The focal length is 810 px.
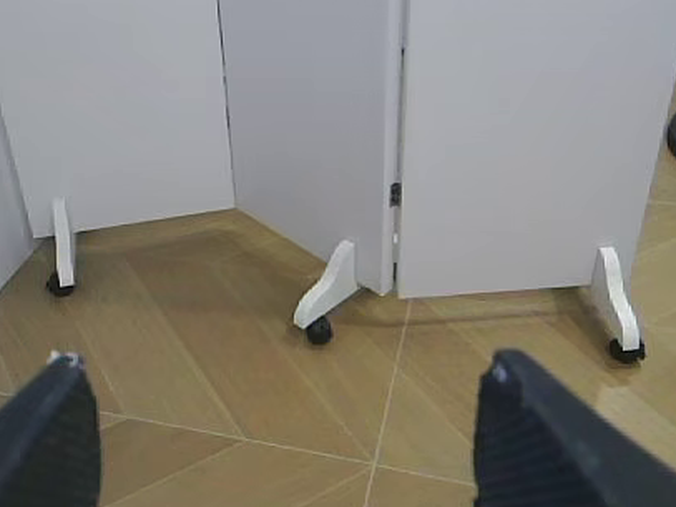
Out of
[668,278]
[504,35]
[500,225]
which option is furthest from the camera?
[668,278]

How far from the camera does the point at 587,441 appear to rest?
93 millimetres

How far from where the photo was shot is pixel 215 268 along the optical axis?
1.57m

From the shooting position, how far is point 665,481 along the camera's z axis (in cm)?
8.7

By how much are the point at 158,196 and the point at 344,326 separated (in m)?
0.45

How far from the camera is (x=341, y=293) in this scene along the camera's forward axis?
56.19 inches

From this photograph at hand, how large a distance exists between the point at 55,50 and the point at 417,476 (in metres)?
0.90

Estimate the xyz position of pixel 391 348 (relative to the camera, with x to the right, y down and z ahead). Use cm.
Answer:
(8.9, 15.9, 139.1)

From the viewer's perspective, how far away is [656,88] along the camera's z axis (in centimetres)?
122.2

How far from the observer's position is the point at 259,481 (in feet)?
3.84

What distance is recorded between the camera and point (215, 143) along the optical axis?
1.51m

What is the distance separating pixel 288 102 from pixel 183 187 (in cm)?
33.1

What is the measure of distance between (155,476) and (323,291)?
40.9 cm

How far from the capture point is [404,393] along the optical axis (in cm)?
131.1

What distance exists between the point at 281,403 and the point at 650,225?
0.87 metres

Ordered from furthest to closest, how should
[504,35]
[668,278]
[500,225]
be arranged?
[668,278] > [500,225] > [504,35]

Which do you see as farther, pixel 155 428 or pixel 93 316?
pixel 93 316

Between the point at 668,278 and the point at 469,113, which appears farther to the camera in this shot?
the point at 668,278

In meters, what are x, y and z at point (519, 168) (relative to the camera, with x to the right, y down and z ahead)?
(0.280, -0.132, 1.278)

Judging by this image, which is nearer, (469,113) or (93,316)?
(469,113)

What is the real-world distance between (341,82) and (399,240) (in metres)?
0.28

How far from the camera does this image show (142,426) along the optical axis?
1253 millimetres

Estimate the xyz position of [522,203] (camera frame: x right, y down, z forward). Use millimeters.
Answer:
(294, -81, 1321)
